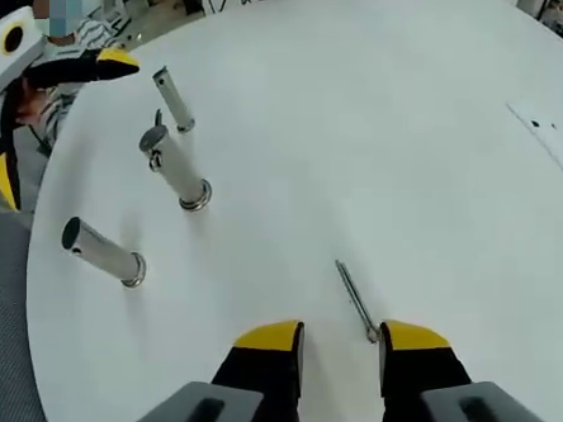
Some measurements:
At what distance from the camera does pixel (123,143) appear, in centimetres?
=> 24.6
At what distance from the camera does the loose cotter pin at (355,298) appear, in centimetres?
=> 13.9
At what distance from the camera does pixel (510,18) appear, in centimetres?
=> 33.6
At what distance from the camera does pixel (367,240) appear, in centimetres?
=> 15.5
At what distance from the camera does pixel (138,236) appear, in centimetres?
=> 18.5
At what distance from the camera does pixel (411,140) appear, in centimetres?
=> 18.6
Looking at this photo, is pixel (218,117) farther from the camera than pixel (462,212)? (yes/no)
=> yes
I'm wondering how far the loose cotter pin at (355,298) is from pixel (123,143). (in centimetres)
=> 26.5
